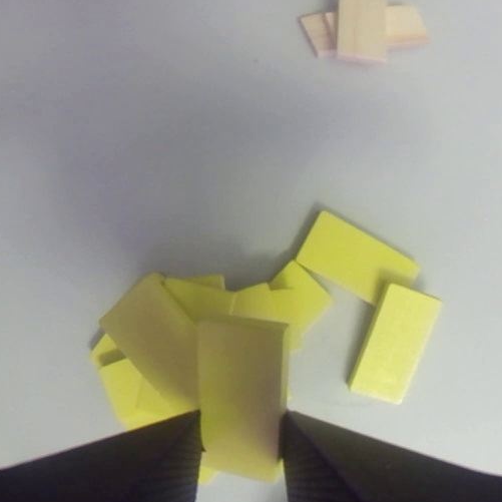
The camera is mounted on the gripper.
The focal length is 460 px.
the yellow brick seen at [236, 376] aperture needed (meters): 0.024
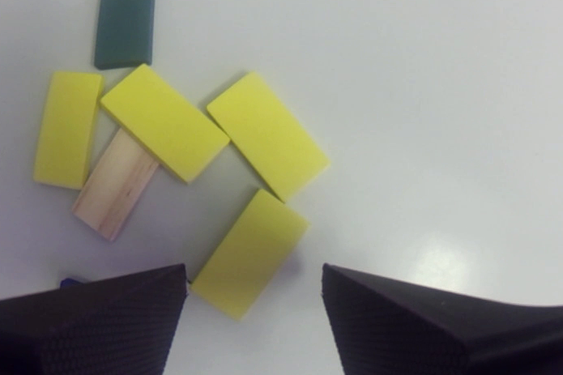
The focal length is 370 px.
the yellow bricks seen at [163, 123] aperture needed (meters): 0.021
